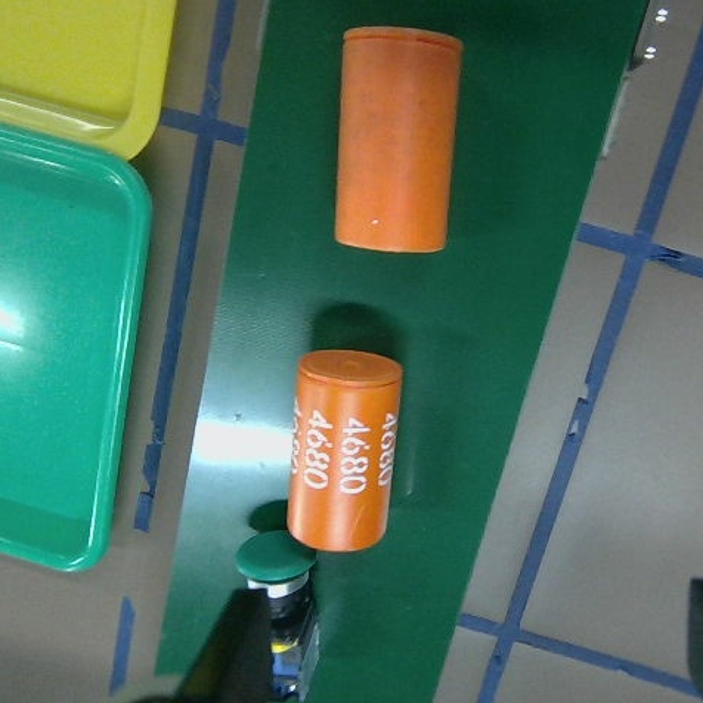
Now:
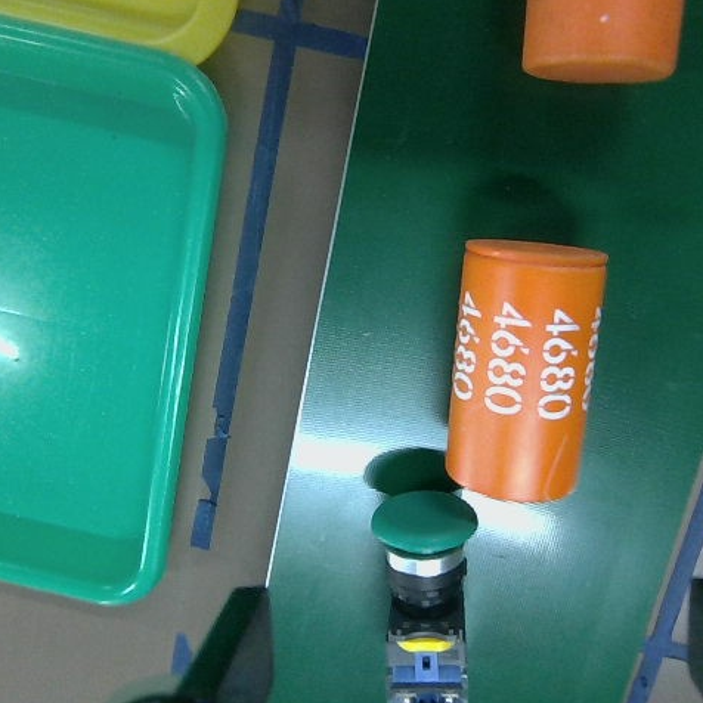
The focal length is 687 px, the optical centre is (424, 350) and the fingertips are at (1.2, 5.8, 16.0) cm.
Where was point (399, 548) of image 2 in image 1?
[253, 577]
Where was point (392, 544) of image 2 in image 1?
[247, 573]
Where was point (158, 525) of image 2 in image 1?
[102, 513]
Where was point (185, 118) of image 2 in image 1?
[121, 198]
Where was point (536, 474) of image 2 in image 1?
[341, 532]
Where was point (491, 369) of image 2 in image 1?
[307, 456]
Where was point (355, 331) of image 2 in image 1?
[231, 397]
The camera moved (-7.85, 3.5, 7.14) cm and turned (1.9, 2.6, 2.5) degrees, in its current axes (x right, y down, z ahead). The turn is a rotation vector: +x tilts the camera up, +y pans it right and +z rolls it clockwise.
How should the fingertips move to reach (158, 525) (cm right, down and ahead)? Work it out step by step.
In image 1: (102, 513)
Lens distortion: small
With the camera's turn undone = (102, 513) rotated by (-1.9, -2.6, -2.5) degrees = (68, 556)
Parallax in x = 68 - 158 = -90 px
Pixels from centre = 68 - 424 = -356 px
Depth = (focal length * move right - pixels from centre * move ahead) / parallax = (687 * (-7.85) - (-356) * 7.14) / (-90) = (-5392.95 - (-2541.84)) / (-90) = -2851.11 / (-90) = 31.7 cm
Right of the camera = (x - centre x) * depth / focal length = (158 - 424) * 31.7 / 687 = -12.3 cm
Down from the camera = (y - centre y) * depth / focal length = (525 - 350) * 31.7 / 687 = 8.1 cm
From the fingertips = (right, down, depth) - fingertips = (-12.3, 8.1, 31.7) - (1.2, 5.8, 16.0) = (-13.5, 2.3, 15.7) cm
Would the fingertips close on that exact spot? no
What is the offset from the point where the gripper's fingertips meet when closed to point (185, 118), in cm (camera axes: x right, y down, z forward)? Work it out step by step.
In image 1: (121, 198)
Lens distortion: small
With the camera's turn undone = (121, 198) rotated by (-1.9, -2.6, -2.5) degrees = (79, 233)
Parallax in y = 233 - 118 = 115 px
Pixels from centre = 233 - 350 = -117 px
Depth = (focal length * move down - pixels from centre * move ahead) / parallax = (687 * 3.5 - (-117) * 7.14) / 115 = (2404.5 - (-835.38)) / 115 = 3239.88 / 115 = 28.2 cm
Right of the camera = (x - centre x) * depth / focal length = (185 - 424) * 28.2 / 687 = -9.8 cm
Down from the camera = (y - centre y) * depth / focal length = (118 - 350) * 28.2 / 687 = -9.5 cm
From the fingertips = (right, down, depth) - fingertips = (-9.8, -9.5, 28.2) - (1.2, 5.8, 16.0) = (-11.0, -15.3, 12.2) cm
Would the fingertips close on that exact spot? no
